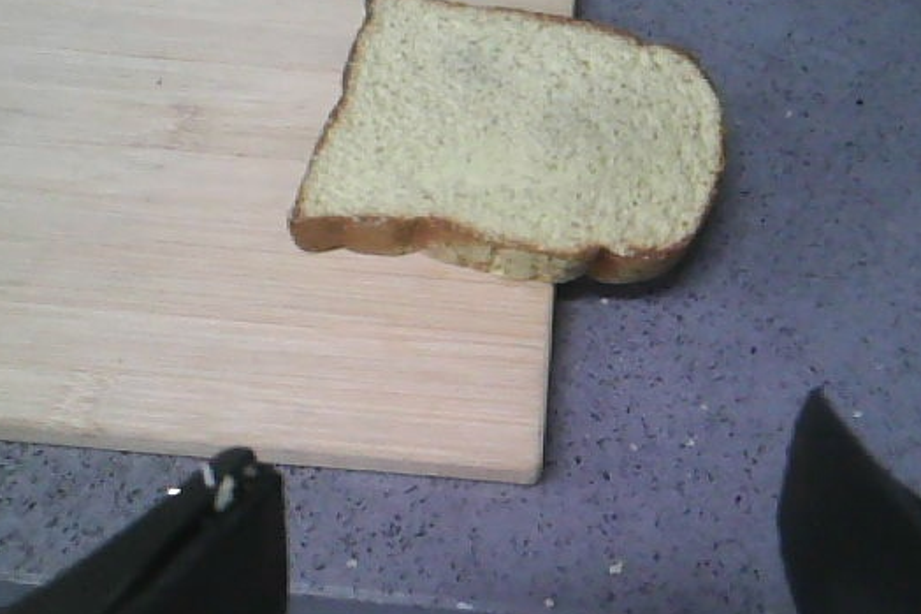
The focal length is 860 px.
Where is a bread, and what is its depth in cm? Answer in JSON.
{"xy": [505, 141], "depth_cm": 30.4}
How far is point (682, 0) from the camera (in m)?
0.393
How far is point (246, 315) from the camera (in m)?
0.286
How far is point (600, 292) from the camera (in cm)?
31.2
